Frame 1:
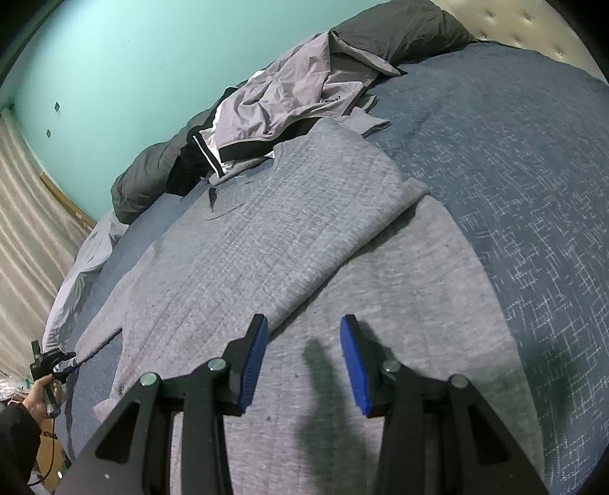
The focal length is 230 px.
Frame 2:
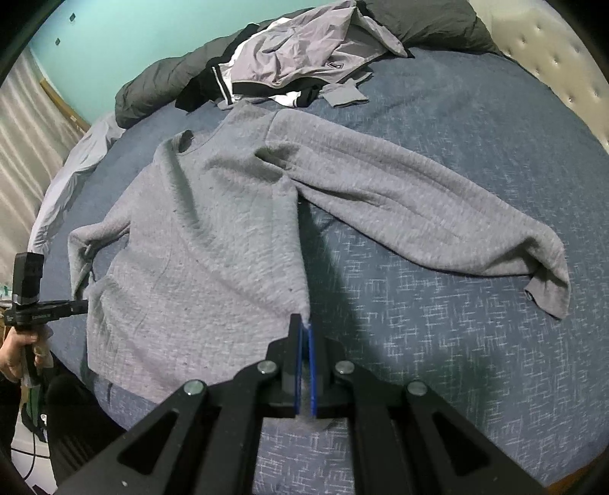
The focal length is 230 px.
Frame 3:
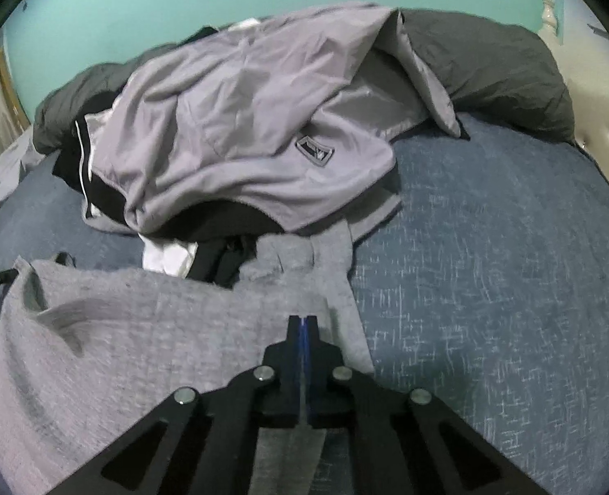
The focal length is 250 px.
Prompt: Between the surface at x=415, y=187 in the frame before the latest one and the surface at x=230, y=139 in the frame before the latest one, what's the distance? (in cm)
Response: approximately 30.1 cm

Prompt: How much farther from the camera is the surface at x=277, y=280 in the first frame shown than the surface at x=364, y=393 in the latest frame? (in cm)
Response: 11.0 cm

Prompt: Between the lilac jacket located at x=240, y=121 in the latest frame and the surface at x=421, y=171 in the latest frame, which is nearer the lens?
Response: the lilac jacket located at x=240, y=121 in the latest frame

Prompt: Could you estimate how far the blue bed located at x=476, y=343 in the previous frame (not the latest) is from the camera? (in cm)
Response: approximately 15.0 cm

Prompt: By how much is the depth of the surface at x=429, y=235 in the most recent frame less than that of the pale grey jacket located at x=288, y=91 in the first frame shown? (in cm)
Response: 22.1 cm

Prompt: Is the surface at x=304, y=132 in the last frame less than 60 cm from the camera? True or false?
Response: true

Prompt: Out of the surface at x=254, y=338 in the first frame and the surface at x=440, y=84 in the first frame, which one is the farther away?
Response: the surface at x=440, y=84 in the first frame

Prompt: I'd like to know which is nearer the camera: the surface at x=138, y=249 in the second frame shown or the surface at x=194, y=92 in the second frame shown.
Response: the surface at x=138, y=249 in the second frame shown

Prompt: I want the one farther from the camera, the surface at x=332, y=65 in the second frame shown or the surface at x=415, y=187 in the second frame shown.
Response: the surface at x=332, y=65 in the second frame shown

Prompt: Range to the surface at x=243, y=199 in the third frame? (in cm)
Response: approximately 20.3 cm

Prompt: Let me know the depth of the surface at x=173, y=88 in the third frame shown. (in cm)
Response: approximately 20.8 cm

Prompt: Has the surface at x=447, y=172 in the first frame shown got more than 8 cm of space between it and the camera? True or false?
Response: true

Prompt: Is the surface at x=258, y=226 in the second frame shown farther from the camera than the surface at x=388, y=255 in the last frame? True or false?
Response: true

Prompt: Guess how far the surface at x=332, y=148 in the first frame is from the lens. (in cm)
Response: approximately 23.0 cm

